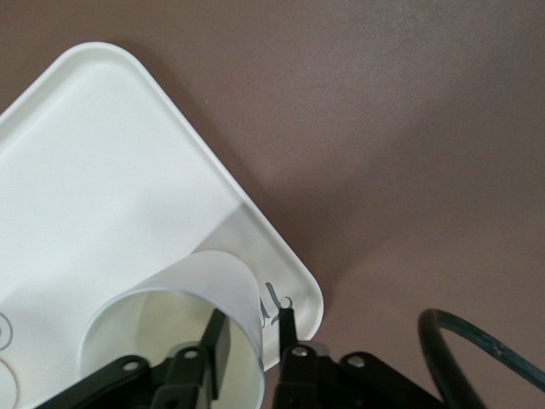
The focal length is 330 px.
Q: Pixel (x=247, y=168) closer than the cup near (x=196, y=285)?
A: No
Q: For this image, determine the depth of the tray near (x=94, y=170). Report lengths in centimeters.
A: 20.3 centimeters
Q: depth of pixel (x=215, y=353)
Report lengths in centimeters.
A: 12.5 centimeters
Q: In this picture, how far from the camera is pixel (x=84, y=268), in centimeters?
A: 21.5 centimeters
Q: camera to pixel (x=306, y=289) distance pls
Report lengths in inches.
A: 8.1 inches
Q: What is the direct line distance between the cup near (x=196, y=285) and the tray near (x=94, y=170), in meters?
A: 0.116 meters
